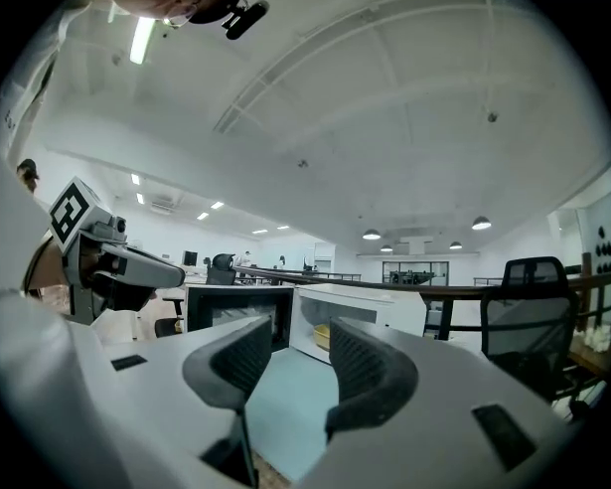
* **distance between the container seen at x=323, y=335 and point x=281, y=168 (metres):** 3.4
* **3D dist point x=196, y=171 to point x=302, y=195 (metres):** 2.4
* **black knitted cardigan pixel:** Not in this picture
